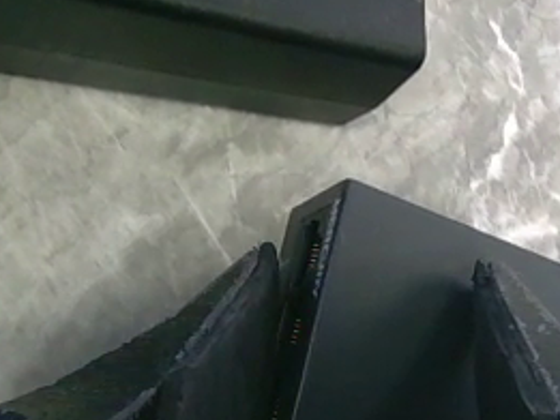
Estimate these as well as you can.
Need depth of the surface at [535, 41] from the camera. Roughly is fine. about 20 centimetres
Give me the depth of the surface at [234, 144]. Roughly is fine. about 17 centimetres
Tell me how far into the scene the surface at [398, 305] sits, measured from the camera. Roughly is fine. about 14 centimetres
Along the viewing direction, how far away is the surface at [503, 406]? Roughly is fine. about 10 centimetres
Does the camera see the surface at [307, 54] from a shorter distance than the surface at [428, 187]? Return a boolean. true
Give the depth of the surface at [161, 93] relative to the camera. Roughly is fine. about 16 centimetres
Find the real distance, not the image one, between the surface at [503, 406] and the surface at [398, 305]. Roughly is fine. about 4 centimetres
